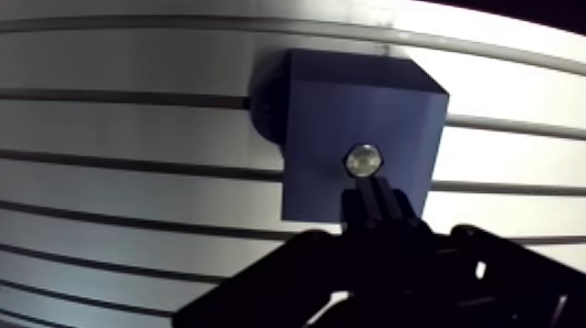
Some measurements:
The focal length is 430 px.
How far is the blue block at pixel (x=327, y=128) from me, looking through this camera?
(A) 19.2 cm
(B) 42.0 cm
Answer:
A
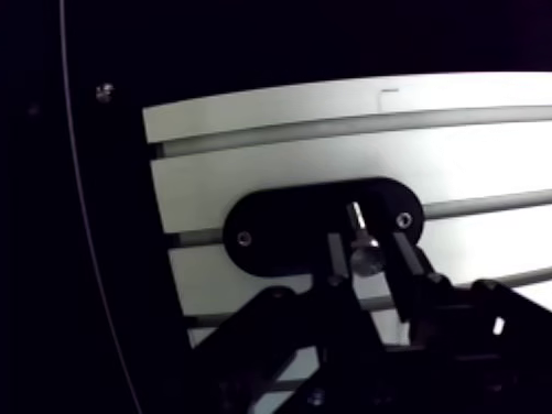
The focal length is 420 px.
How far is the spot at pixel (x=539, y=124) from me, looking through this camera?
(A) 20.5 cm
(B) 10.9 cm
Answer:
A
